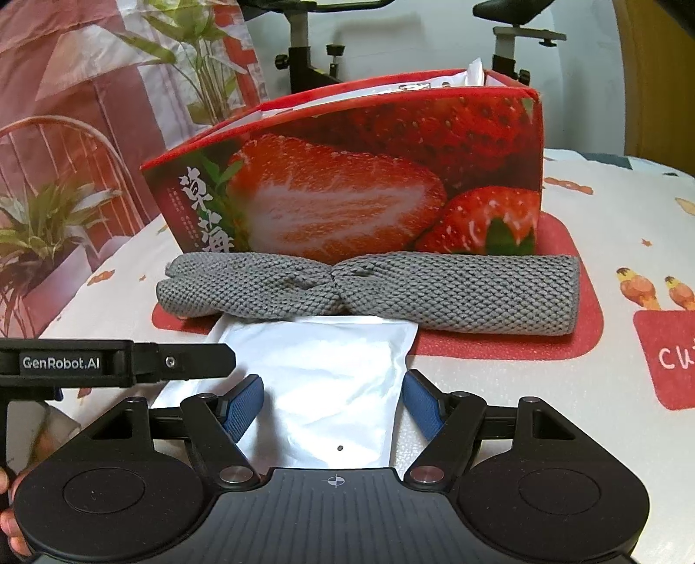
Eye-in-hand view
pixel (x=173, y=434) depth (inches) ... 3.3
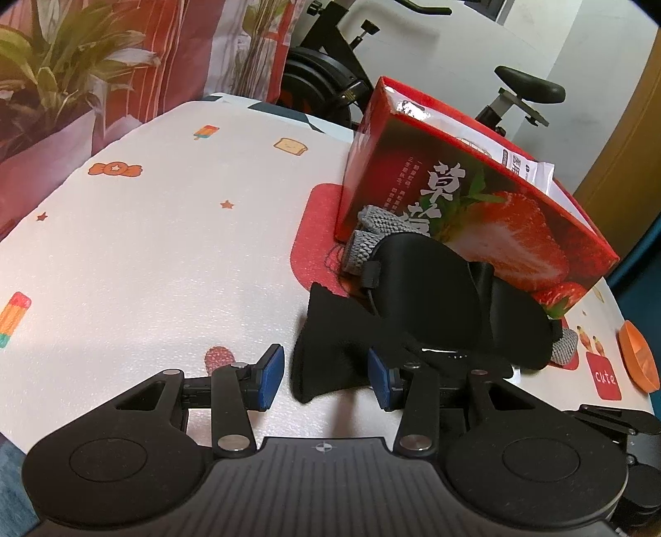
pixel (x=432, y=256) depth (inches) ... 9.0
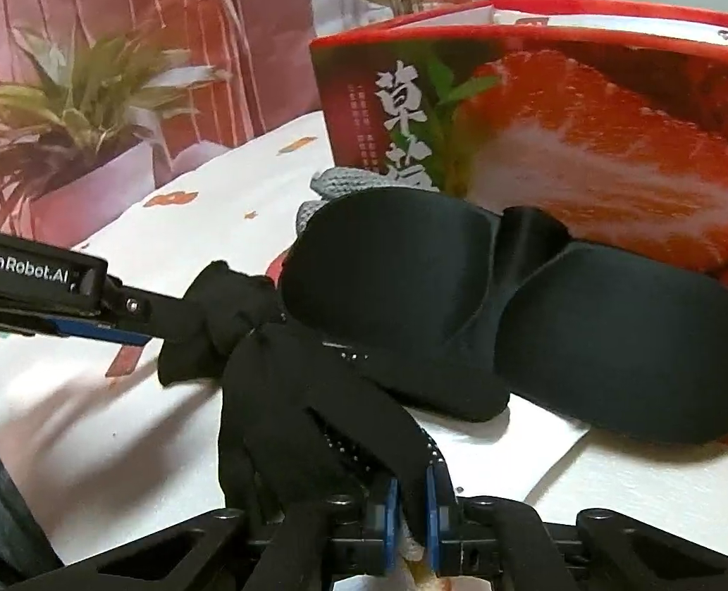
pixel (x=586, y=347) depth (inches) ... 7.2
